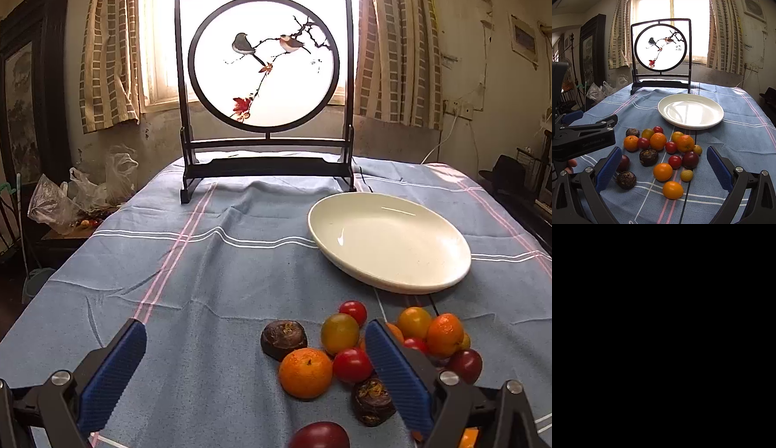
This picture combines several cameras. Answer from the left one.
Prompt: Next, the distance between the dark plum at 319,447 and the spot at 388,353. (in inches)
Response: 4 in

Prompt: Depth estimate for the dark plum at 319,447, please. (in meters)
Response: Depth: 0.12 m.

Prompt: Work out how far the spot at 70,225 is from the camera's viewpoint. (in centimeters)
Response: Roughly 94 cm.

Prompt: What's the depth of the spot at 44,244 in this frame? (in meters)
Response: It's 0.92 m away.

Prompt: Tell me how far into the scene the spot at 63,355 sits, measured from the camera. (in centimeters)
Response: Somewhere near 19 cm.

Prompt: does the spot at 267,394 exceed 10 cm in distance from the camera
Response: yes

